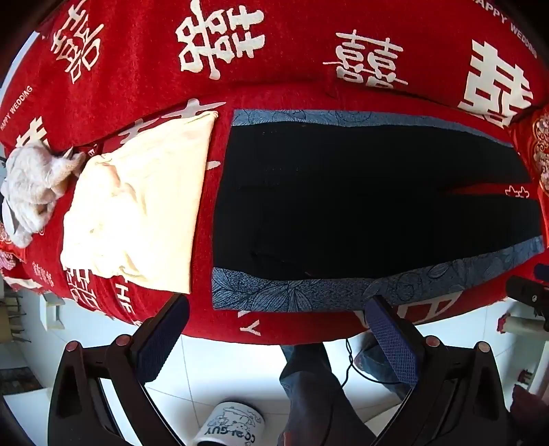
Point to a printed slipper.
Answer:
(233,424)

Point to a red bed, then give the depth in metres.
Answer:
(275, 79), 0.373 metres

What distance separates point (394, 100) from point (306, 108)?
22.1cm

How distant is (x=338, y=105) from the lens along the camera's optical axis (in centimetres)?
39.7

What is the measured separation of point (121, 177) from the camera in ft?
1.24

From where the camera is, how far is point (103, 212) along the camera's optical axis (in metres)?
0.35

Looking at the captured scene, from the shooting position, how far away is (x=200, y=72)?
0.33m

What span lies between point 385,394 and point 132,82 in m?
1.35

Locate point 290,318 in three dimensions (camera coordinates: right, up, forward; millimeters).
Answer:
(21, -131, 308)

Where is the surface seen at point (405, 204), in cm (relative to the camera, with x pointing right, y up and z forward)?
(20.2, 4.6, 28.8)

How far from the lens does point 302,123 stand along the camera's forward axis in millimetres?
350

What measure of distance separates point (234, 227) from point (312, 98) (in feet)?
1.11

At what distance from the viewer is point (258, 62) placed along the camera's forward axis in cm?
32.3

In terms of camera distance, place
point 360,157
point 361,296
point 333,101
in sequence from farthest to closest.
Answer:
point 333,101, point 360,157, point 361,296

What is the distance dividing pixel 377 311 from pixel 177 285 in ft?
1.00

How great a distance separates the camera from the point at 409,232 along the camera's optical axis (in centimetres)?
27.6

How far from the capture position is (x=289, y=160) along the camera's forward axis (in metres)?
0.33

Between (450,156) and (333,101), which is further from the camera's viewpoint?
(333,101)

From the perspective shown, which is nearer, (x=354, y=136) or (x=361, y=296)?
(x=361, y=296)
